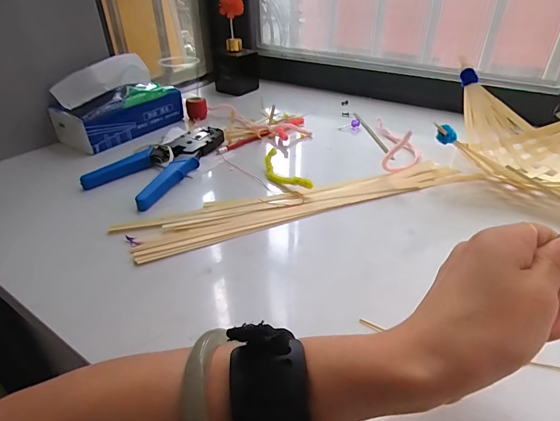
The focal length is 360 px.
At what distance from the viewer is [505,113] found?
49.2cm

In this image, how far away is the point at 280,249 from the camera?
53.80 inches

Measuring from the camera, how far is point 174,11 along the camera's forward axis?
3.073ft

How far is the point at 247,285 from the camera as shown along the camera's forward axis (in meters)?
1.392

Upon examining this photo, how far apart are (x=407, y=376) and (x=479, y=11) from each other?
749 millimetres

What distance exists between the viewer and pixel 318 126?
2.448 ft

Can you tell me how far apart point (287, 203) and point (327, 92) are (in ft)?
1.645

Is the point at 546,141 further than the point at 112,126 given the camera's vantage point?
No

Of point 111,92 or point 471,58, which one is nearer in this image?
point 111,92

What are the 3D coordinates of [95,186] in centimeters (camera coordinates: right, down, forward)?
(-22.4, -2.9, 44.2)

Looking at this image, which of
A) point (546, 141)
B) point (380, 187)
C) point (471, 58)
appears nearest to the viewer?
point (380, 187)

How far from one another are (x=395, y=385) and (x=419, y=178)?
13.06 inches

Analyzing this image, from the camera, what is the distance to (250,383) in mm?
165

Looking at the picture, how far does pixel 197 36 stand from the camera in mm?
904

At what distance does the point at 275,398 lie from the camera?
163 millimetres

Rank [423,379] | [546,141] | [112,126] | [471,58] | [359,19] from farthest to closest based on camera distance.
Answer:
[359,19] > [471,58] > [112,126] > [546,141] > [423,379]

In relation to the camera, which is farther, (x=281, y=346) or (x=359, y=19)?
(x=359, y=19)

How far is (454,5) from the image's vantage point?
691 mm

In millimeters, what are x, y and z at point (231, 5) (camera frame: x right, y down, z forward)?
(-87, -369, 652)

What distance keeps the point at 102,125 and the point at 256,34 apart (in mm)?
455

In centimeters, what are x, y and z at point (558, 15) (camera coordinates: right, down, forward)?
(46.9, -32.9, 61.2)

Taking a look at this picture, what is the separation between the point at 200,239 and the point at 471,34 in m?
0.668

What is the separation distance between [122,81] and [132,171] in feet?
0.621
